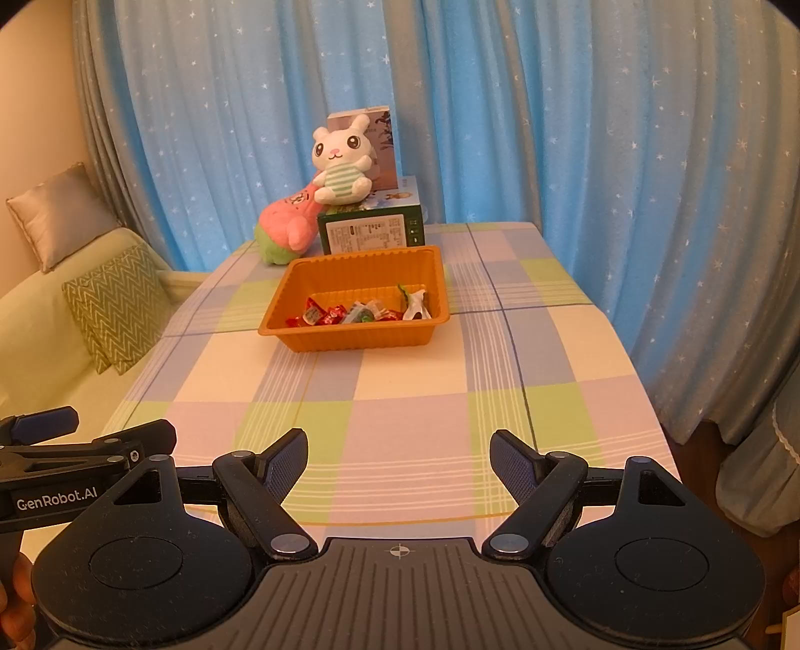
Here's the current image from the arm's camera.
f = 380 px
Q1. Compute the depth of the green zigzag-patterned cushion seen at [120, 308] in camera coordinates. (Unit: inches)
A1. ~43.3 inches.

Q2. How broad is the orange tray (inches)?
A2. ~10.7 inches.

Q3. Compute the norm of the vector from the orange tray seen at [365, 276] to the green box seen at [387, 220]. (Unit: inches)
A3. ~4.9 inches.

